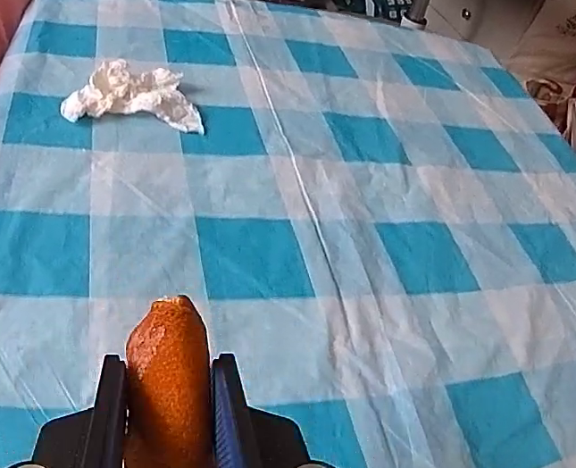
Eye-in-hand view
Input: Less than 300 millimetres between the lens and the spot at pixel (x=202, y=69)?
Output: no
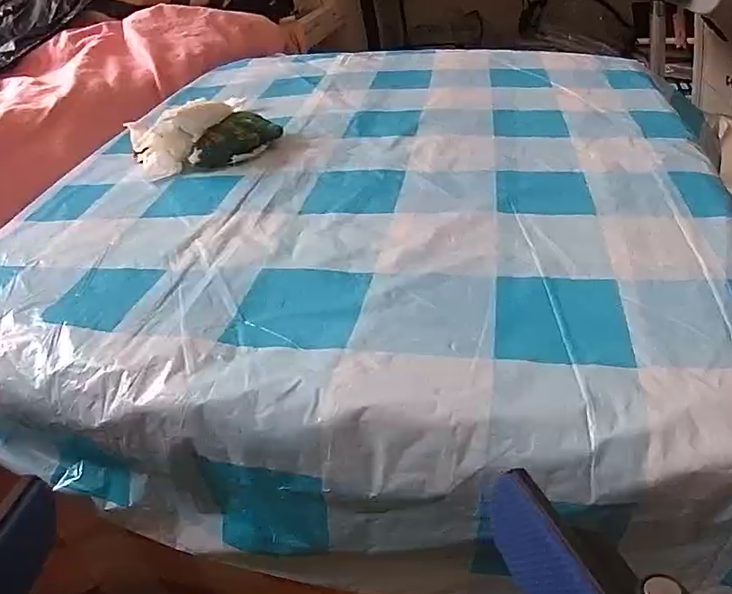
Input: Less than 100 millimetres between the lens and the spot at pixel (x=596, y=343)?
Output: no
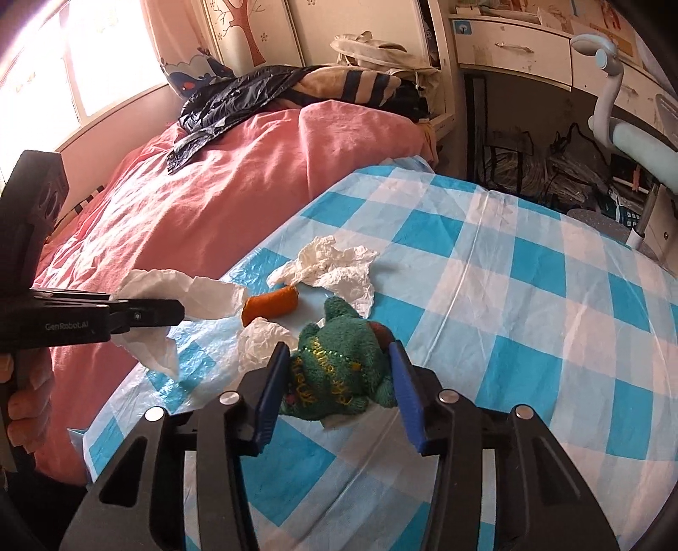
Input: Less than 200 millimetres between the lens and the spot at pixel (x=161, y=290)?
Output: yes
